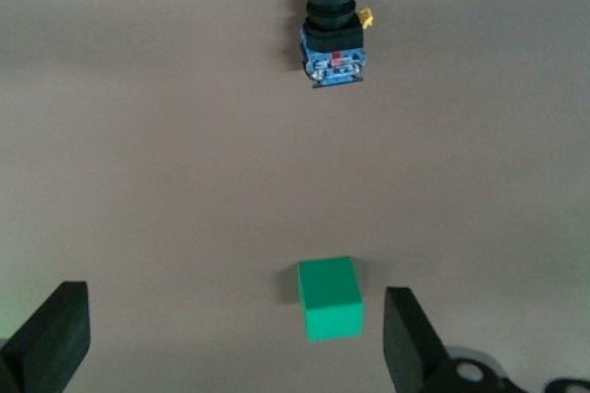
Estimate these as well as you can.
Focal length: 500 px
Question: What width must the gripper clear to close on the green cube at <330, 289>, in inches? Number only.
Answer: 2.0

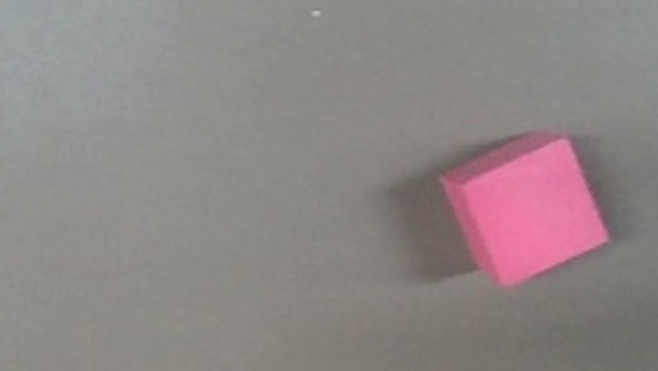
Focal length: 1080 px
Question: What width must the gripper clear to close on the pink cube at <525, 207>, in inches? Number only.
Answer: 2.6

